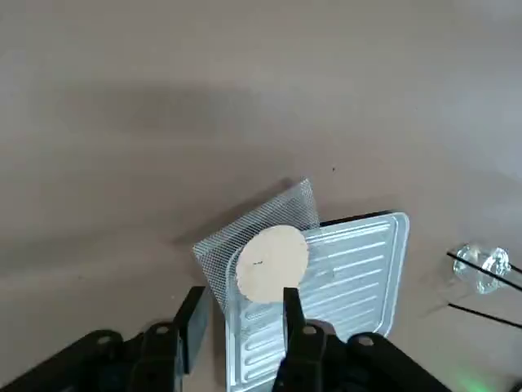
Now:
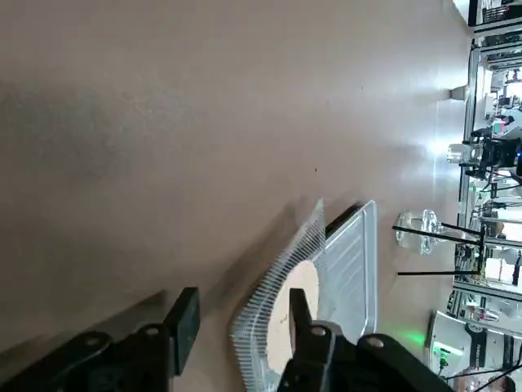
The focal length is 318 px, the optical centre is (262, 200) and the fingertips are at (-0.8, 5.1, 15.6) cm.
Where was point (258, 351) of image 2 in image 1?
[226, 272]
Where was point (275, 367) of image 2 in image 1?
[247, 294]
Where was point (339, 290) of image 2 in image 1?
[343, 279]
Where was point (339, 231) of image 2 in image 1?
[350, 225]
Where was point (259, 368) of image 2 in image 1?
[229, 287]
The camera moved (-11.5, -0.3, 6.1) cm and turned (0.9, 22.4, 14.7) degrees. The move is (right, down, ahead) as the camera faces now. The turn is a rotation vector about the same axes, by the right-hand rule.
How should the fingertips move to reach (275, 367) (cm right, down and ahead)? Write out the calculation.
Match in image 1: (247, 294)
Lens distortion: small
Corrected for the turn = (247, 294) rotated by (-0.9, -22.4, -14.7) degrees = (143, 325)
Shift in x = 143 - 275 = -132 px
Pixels from centre = 143 - 262 = -119 px
Depth = (focal length × move right - pixels from centre × move ahead) / shift = (318 × (-11.5) - (-119) × 6.1) / (-132) = (-3657 - (-725.9)) / (-132) = -2931.1 / (-132) = 22.2 cm
Right of the camera = (x - centre x) × depth / focal length = (275 - 262) × 22.2 / 318 = 0.9 cm
Down from the camera = (y - centre y) × depth / focal length = (367 - 200) × 22.2 / 318 = 11.7 cm
From the fingertips = (right, down, depth) - fingertips = (0.9, 11.7, 22.2) - (-0.8, 5.1, 15.6) = (1.7, 6.6, 6.6) cm
Would the fingertips close on that exact spot? no
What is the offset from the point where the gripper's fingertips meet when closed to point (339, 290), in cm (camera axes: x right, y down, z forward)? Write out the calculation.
Match in image 1: (343, 279)
Lens distortion: small
Corrected for the turn = (343, 279) rotated by (-0.9, -22.4, -14.7) degrees = (236, 275)
Shift in x = 236 - 339 = -103 px
Pixels from centre = 236 - 262 = -26 px
Depth = (focal length × move right - pixels from centre × move ahead) / shift = (318 × (-11.5) - (-26) × 6.1) / (-103) = (-3657 - (-158.6)) / (-103) = -3498.4 / (-103) = 34.0 cm
Right of the camera = (x - centre x) × depth / focal length = (339 - 262) × 34.0 / 318 = 8.2 cm
Down from the camera = (y - centre y) × depth / focal length = (290 - 200) × 34.0 / 318 = 9.6 cm
From the fingertips = (right, down, depth) - fingertips = (8.2, 9.6, 34.0) - (-0.8, 5.1, 15.6) = (9.0, 4.5, 18.4) cm
Would the fingertips close on that exact spot? no
